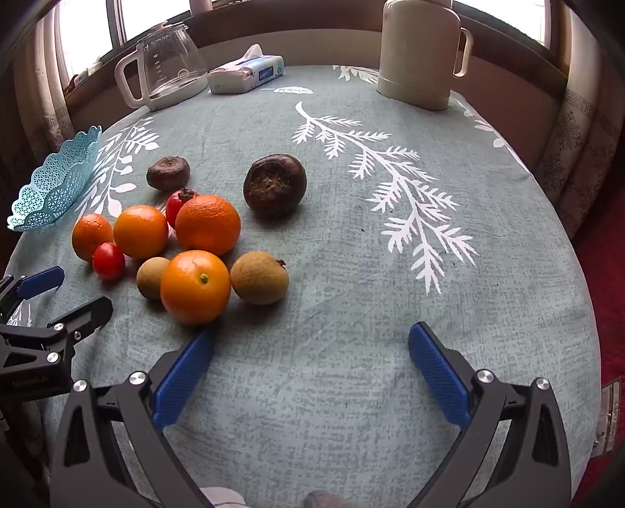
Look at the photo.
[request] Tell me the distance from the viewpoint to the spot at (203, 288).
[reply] 0.095 m
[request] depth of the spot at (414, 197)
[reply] 0.161 m
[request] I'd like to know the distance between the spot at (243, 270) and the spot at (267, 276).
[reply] 0.011 m
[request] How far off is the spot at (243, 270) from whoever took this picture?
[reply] 0.109 m
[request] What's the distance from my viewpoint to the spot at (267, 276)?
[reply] 0.110 m
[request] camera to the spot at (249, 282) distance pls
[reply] 0.108 m
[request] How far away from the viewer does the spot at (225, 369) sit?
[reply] 0.099 m
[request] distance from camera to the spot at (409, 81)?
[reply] 0.260 m
